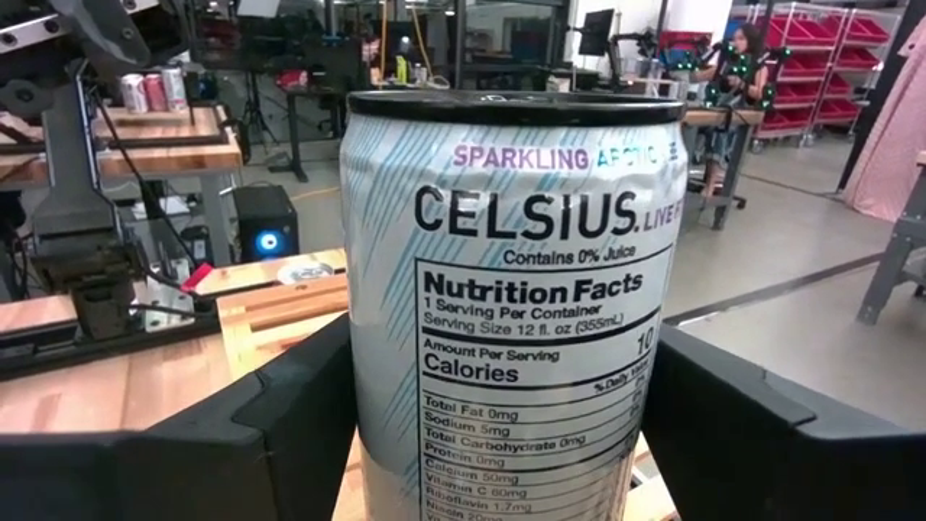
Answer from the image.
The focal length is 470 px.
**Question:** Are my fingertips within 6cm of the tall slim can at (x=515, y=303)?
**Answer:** yep

